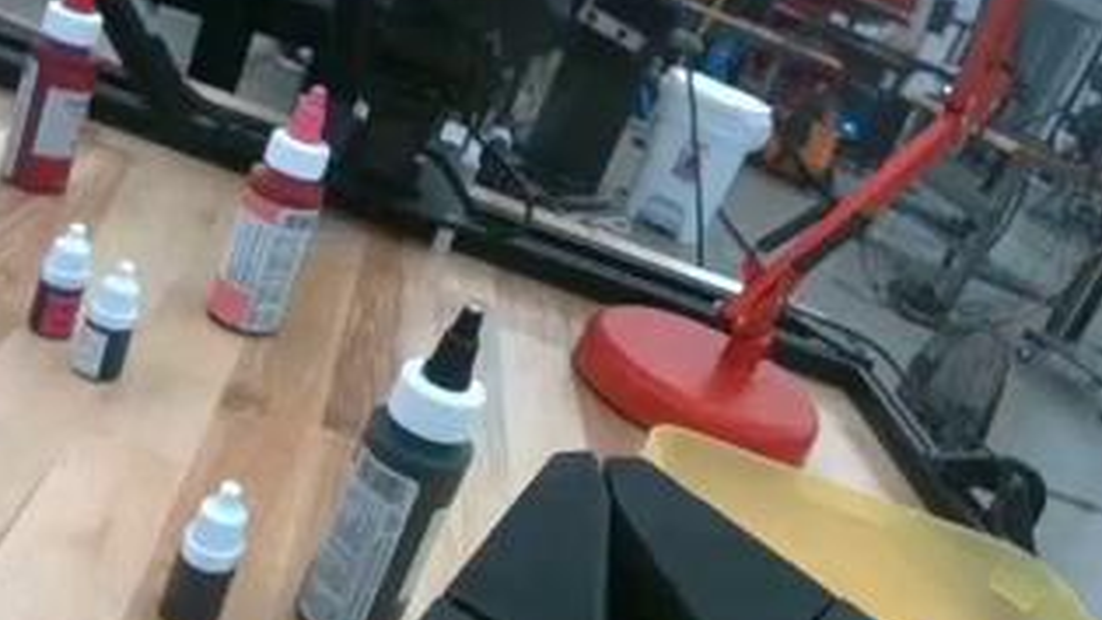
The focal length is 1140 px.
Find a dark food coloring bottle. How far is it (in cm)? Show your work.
Pixel: (411, 457)
Opposite edges: (358, 456), (451, 497)
Span in pixels = sqrt((451 - 358)^2 + (497 - 456)^2) = 102 px
True span ≈ 3.1 cm
Distance = focal length * true span / span in pixels = 1140 * 3.1 / 102 = 34.6 cm
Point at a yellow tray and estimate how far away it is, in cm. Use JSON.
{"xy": [942, 579], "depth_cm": 47.2}
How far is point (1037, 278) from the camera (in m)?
4.873
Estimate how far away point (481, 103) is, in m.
0.724
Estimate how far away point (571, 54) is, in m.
0.623
